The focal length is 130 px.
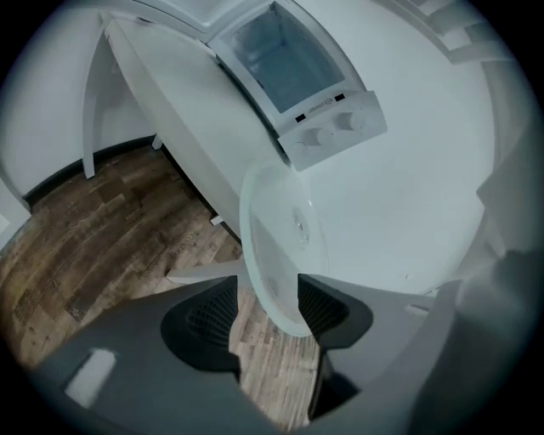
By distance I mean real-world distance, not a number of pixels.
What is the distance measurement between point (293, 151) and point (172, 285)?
0.828m

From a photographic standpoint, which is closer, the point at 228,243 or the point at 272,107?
the point at 272,107

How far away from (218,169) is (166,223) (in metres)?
0.766

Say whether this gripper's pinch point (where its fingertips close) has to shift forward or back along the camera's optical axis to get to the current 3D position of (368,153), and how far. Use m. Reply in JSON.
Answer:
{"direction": "forward", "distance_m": 0.409}

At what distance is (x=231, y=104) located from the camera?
178 mm

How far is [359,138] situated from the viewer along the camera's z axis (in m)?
0.221

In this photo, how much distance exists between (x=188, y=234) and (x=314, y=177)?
820 millimetres

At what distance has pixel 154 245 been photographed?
53.8 cm

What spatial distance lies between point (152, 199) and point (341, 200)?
1.100m

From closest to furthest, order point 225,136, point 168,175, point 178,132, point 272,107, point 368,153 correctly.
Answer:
point 178,132 → point 225,136 → point 272,107 → point 368,153 → point 168,175

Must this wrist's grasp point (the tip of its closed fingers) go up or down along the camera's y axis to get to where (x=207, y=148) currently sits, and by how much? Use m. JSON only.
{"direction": "up", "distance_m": 0.115}

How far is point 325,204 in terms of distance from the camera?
0.729m

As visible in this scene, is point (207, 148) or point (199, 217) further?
point (199, 217)

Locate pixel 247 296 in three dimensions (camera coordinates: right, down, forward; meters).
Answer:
(-0.172, 0.652, 0.908)

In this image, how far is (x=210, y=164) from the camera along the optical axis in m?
0.109

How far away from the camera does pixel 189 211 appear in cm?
77.7

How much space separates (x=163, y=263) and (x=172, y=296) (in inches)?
29.66

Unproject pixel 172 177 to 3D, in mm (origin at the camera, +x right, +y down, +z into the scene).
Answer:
(-658, -251, 740)

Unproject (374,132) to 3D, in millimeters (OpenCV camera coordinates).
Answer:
(225, -176, 203)

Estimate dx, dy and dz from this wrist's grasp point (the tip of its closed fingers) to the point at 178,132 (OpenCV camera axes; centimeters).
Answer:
(-9.3, -13.0, -1.6)

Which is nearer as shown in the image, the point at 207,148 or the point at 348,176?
the point at 207,148

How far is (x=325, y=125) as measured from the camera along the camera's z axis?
22.3 centimetres

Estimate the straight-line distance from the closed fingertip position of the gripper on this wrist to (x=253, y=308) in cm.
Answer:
107.5

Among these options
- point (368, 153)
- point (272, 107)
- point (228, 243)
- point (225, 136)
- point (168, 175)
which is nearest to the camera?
point (225, 136)

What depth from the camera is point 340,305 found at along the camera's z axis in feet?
0.159

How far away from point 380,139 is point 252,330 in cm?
149.9

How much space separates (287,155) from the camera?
27.9 centimetres
